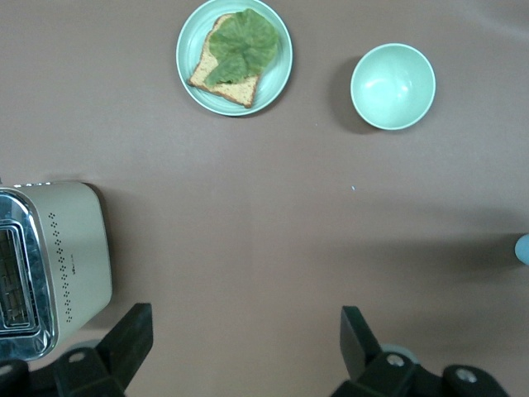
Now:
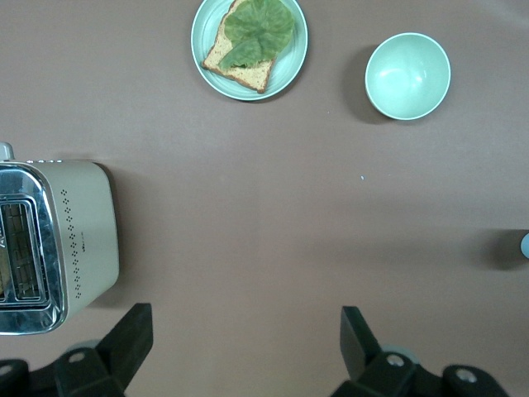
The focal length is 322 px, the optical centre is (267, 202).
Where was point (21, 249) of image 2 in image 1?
[10, 275]
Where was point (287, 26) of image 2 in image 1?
[271, 41]
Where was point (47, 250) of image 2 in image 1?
[35, 275]
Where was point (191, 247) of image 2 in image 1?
[184, 264]
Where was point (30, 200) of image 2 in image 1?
[17, 225]
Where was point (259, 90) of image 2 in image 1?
[246, 105]
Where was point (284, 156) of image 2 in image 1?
[274, 170]
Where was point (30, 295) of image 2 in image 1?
[20, 321]
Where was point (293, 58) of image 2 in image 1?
[278, 72]
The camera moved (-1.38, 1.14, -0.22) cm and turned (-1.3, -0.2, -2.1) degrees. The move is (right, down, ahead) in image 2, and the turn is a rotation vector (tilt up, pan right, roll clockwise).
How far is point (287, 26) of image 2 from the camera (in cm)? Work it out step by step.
In image 1: (271, 41)
Lens distortion: small
Corrected for the turn = (271, 41) rotated by (1.3, 0.2, 2.1) degrees = (278, 32)
Disparity in x = 278 − 287 = -9 px, too small to triangulate
Depth ≈ 53.0 cm
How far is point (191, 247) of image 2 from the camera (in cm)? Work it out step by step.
In image 1: (184, 264)
Lens distortion: small
Corrected for the turn = (184, 264) rotated by (1.3, 0.2, 2.1) degrees = (183, 253)
Disparity in x = 183 − 191 = -8 px, too small to triangulate
Depth ≈ 61.5 cm
